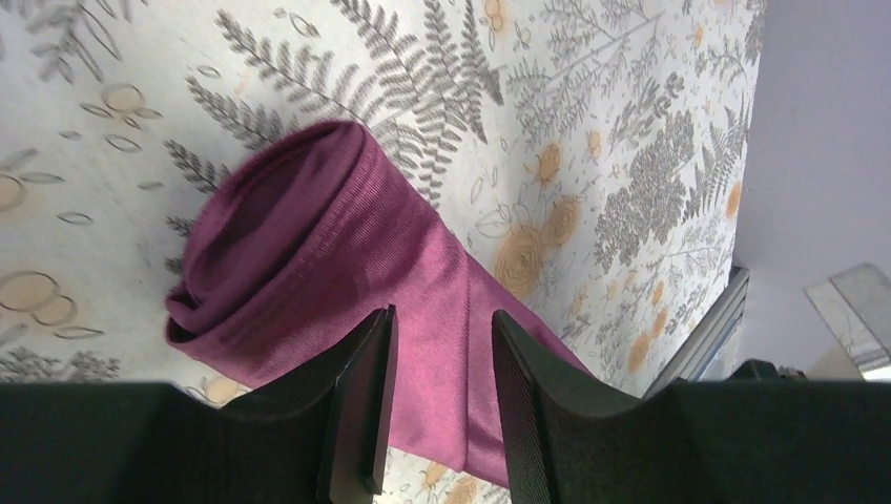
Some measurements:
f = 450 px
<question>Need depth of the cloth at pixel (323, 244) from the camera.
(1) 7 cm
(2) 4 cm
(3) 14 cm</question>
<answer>3</answer>
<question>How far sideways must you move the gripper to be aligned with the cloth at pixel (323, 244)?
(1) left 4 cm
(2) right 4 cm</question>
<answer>1</answer>
